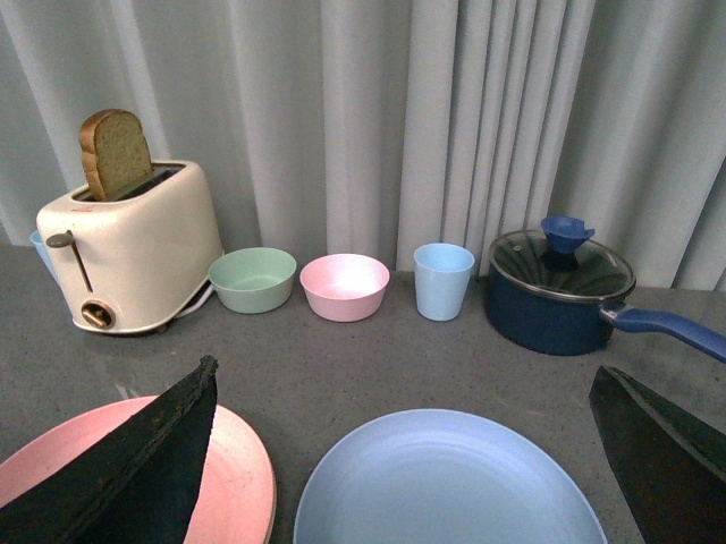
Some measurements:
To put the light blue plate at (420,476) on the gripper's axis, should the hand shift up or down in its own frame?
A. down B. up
A
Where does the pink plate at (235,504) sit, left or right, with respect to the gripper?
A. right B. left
B
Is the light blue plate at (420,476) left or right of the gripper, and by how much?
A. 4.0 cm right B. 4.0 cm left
A
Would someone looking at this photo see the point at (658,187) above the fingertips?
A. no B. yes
B
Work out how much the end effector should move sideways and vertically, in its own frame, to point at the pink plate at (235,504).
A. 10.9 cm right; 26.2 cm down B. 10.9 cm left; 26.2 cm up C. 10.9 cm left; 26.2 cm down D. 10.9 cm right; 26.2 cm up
C
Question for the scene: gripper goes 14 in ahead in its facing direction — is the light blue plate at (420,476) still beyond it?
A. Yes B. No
B
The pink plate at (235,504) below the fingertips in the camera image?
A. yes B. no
A
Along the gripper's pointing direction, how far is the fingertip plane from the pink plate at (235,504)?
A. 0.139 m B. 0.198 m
A
